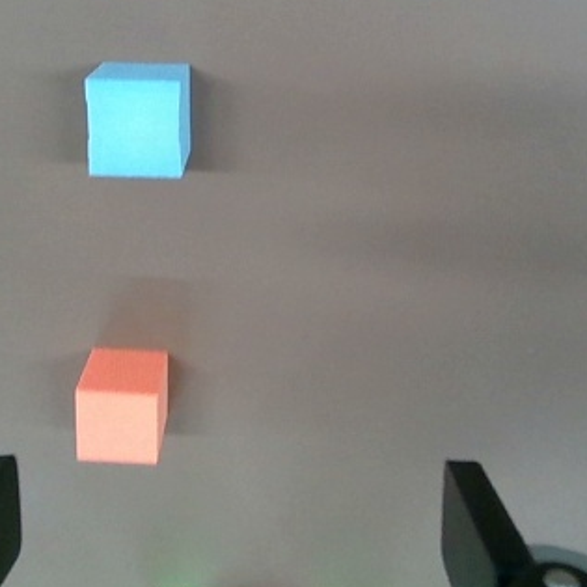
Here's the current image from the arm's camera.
<question>150 mm of clearance, enough for the orange block at <123, 403>? Format: JSON</question>
<answer>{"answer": true}</answer>
<question>Estimate how far the blue block at <138, 120> lies from the orange block at <123, 403> in the physical scene. Answer in mm. Format: JSON</question>
<answer>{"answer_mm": 212}</answer>
<question>which one is more distant the orange block at <123, 403> or the blue block at <138, 120>
Format: JSON</question>
<answer>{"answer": "orange block"}</answer>
